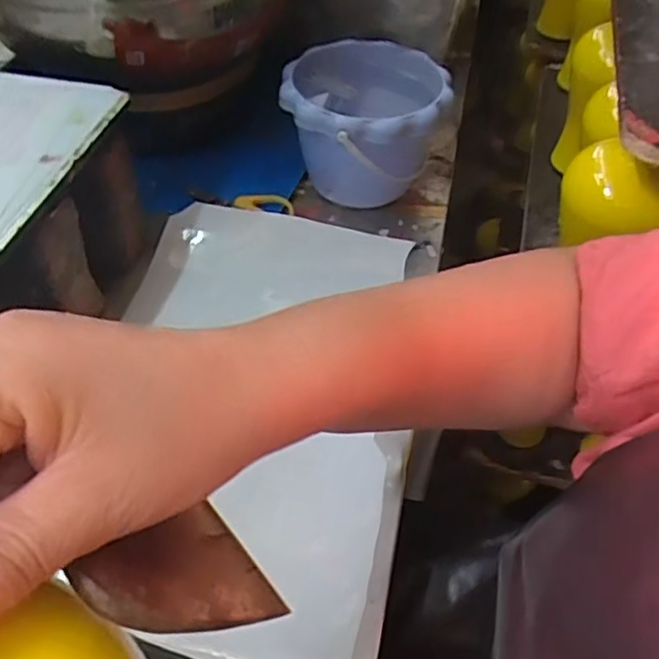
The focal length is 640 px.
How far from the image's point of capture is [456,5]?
0.742 metres

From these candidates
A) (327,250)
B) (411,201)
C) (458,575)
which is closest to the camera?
(458,575)

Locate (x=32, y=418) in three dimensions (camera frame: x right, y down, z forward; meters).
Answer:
(-0.076, 0.023, 0.166)

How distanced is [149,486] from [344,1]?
28.00 inches

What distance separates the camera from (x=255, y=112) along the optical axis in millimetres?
678

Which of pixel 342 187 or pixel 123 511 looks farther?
pixel 342 187

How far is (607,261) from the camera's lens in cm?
30.3

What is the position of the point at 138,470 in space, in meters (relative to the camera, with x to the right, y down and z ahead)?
(-0.052, 0.038, 0.174)

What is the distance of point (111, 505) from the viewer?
0.172m

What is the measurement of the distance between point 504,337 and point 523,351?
1.6 cm

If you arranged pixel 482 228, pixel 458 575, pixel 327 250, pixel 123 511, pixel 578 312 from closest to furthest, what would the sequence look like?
pixel 123 511 → pixel 578 312 → pixel 458 575 → pixel 327 250 → pixel 482 228

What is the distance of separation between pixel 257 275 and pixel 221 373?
38.5 centimetres

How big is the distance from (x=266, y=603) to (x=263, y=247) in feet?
1.340

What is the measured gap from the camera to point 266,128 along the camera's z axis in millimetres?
696

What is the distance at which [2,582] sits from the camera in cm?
15.9

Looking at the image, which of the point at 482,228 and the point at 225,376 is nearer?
the point at 225,376

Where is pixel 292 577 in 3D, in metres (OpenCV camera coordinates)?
(-0.023, 0.157, 0.405)

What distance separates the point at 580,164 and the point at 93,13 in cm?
42.3

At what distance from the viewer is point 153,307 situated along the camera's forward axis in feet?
2.022

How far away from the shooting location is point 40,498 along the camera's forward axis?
0.166m

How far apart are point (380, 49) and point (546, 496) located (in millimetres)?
579

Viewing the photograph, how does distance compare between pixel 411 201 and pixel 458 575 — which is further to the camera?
pixel 411 201

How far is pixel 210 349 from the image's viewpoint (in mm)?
195
